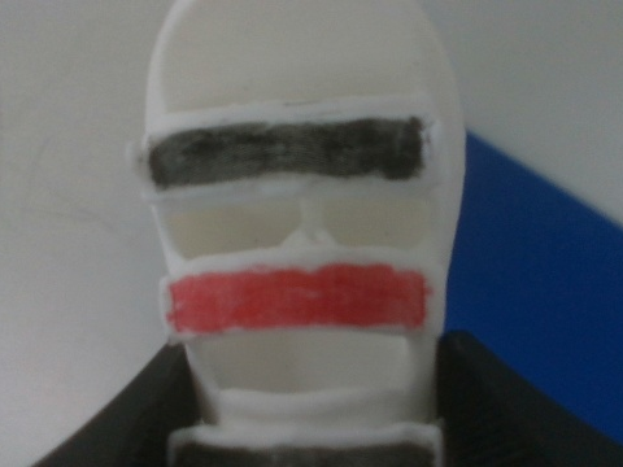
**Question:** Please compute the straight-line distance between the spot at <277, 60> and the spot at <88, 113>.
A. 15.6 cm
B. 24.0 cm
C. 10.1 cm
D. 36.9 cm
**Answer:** C

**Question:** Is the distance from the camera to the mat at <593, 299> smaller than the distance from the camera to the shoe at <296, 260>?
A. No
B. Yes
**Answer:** A

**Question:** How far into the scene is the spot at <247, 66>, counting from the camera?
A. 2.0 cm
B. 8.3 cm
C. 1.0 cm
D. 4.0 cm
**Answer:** B

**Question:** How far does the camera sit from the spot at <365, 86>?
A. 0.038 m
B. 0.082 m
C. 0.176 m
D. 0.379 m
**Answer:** B

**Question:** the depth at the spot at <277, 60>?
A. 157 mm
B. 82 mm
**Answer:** B

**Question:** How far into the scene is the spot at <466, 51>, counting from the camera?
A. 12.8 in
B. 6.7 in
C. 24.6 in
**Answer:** B

